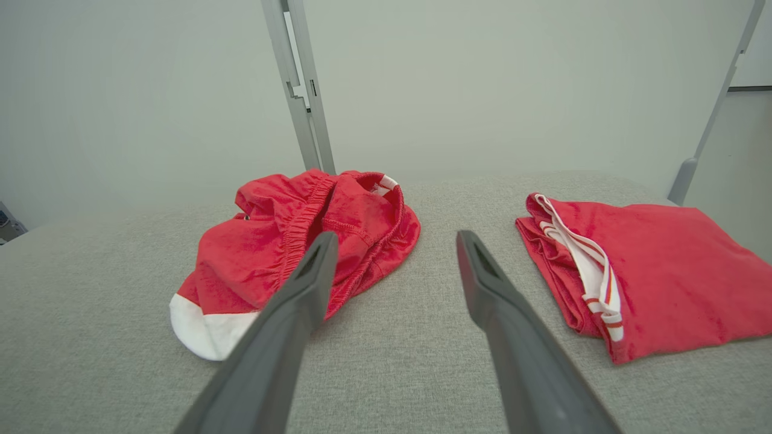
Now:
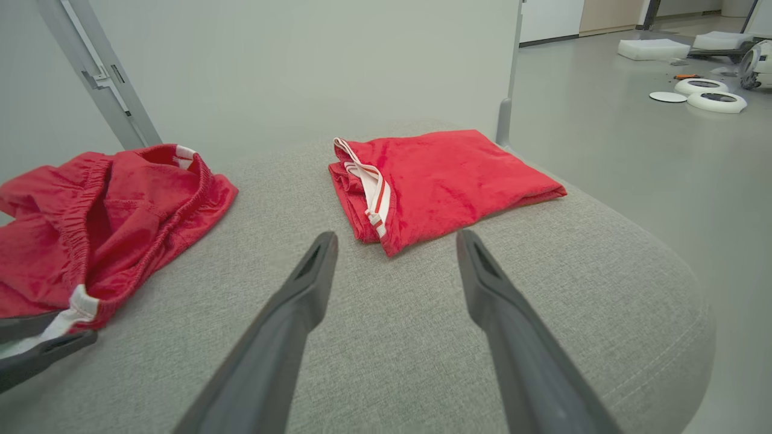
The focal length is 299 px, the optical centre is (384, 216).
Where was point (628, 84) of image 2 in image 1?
out of view
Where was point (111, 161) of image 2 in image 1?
[334, 183]
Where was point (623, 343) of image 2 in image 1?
out of view
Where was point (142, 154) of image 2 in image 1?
[357, 179]
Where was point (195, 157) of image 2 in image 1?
[396, 188]
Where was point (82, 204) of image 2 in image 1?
[306, 217]
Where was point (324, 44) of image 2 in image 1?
[497, 78]
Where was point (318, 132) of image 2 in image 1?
[466, 163]
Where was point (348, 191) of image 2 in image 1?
[552, 261]
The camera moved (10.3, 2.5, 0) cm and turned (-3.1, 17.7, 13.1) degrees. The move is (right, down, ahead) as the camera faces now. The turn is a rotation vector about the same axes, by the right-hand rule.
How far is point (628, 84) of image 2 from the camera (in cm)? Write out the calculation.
In image 1: out of view, so can't triangulate
Depth by eye ≈ 179.2 cm
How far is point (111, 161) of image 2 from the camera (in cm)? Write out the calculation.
In image 1: (334, 183)
Lens distortion: too large to triangulate
Depth by eye ≈ 25.9 cm
